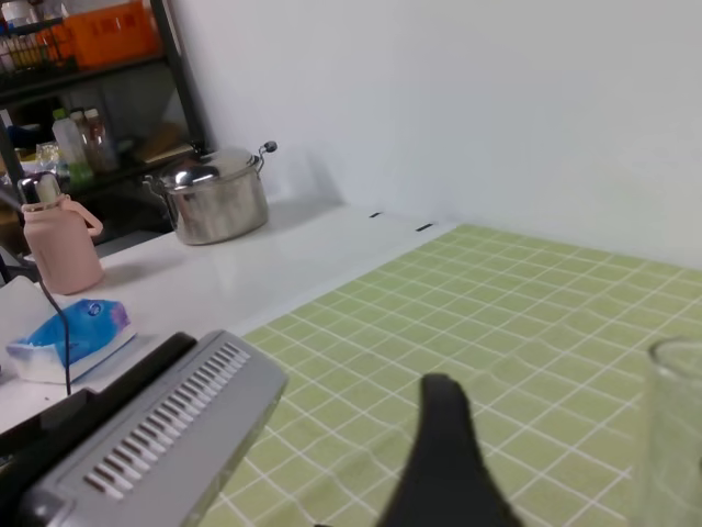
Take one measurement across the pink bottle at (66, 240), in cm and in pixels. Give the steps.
Actual size ≈ 16.9 cm
Edges: (55, 200), (81, 291)
Size in pixels = √((81 - 55)² + (291 - 200)²) = 95 px
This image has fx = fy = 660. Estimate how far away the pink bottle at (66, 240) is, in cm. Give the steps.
Depth = focal length · actual size / size in pixels = 660 · 16.9 / 95 = 117.4 cm
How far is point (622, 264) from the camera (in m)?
0.846
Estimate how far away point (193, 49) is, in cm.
177.2
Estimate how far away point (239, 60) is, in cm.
158.3
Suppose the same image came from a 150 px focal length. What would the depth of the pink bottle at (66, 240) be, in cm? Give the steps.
Depth = focal length · actual size / size in pixels = 150 · 16.9 / 95 = 26.7 cm
